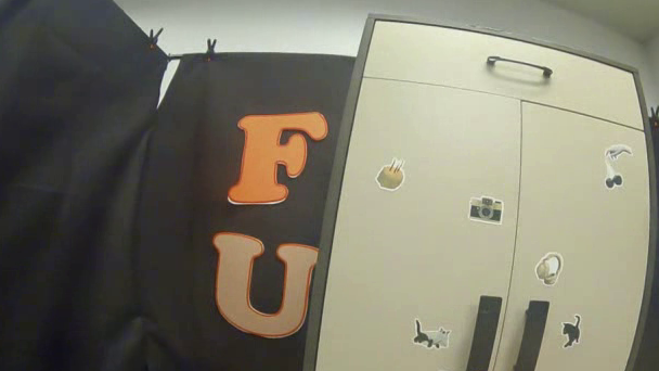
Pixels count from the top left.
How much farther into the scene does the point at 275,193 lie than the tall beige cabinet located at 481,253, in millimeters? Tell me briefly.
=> Roughly 496mm farther from the camera.
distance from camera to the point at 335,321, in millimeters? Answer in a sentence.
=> The depth is 428mm.
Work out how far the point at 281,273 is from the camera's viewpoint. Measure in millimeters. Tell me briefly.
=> Estimated at 852mm.
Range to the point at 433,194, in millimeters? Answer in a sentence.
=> It's 456mm away.
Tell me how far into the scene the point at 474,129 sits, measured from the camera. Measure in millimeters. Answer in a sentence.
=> I'd say 476mm.
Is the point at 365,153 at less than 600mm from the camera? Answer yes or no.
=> yes
